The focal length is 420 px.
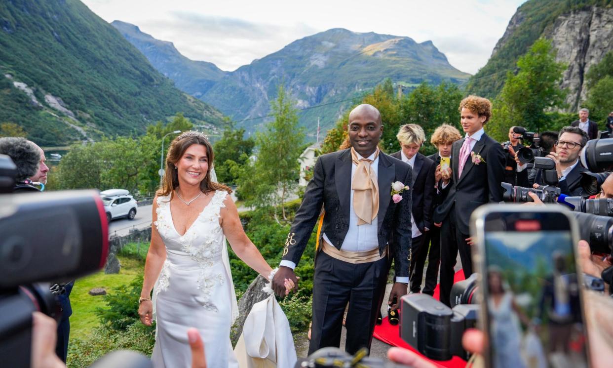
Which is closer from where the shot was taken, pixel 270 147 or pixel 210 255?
pixel 210 255

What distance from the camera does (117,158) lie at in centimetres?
5444

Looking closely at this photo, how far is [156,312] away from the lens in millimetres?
3660

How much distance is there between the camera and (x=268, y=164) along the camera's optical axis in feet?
92.3

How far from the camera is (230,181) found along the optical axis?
6047 centimetres

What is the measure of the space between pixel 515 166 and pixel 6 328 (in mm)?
5118

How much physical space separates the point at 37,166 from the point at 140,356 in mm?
2658

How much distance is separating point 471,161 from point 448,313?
376 centimetres

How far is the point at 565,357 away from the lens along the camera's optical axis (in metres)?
0.84

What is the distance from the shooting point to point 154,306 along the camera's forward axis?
3.75 m

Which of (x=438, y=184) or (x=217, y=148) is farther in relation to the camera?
(x=217, y=148)

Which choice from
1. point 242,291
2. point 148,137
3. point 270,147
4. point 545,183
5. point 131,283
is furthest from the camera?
point 148,137

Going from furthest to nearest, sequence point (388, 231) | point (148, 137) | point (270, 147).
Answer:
1. point (148, 137)
2. point (270, 147)
3. point (388, 231)

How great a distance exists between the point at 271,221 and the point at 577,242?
78.9 feet

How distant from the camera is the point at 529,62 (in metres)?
33.7

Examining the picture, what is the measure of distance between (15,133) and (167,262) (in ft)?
241

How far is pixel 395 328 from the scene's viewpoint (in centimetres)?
470

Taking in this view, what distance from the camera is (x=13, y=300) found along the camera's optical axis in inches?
36.2

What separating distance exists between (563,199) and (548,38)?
83042 millimetres

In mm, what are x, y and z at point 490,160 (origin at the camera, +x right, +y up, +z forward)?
(1987, 255, 4496)

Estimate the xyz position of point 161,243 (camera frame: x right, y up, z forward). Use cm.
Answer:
(-125, -51, 359)

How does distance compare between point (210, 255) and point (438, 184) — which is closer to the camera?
point (210, 255)

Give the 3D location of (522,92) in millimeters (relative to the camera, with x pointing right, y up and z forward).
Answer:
(16613, 7025, 32094)
